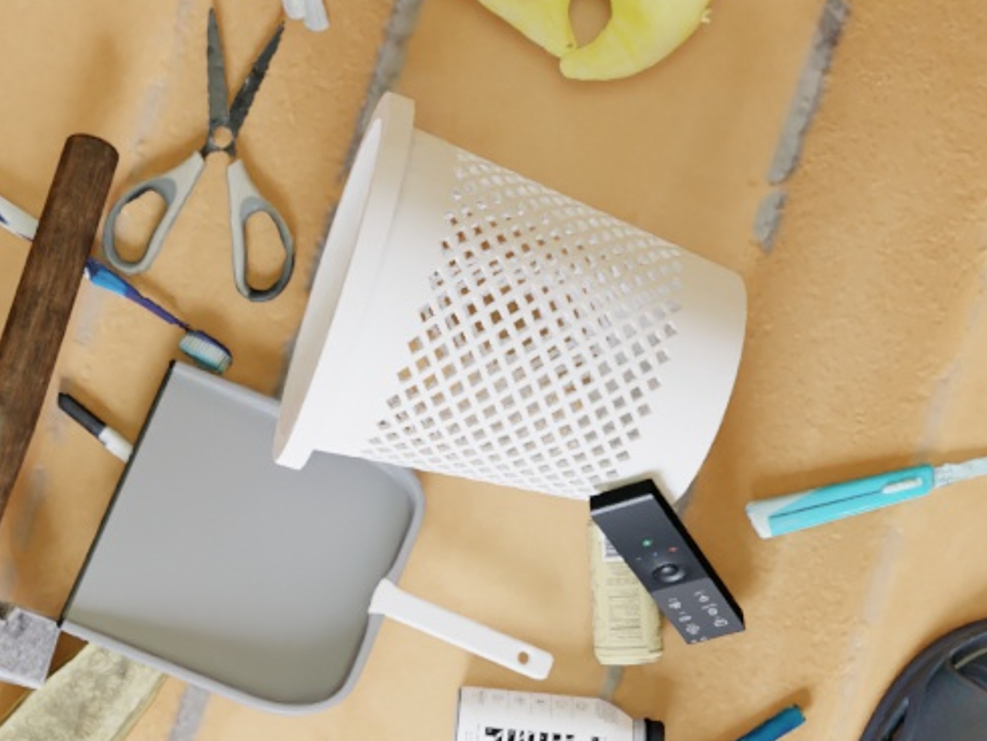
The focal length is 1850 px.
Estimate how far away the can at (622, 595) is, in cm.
102.2
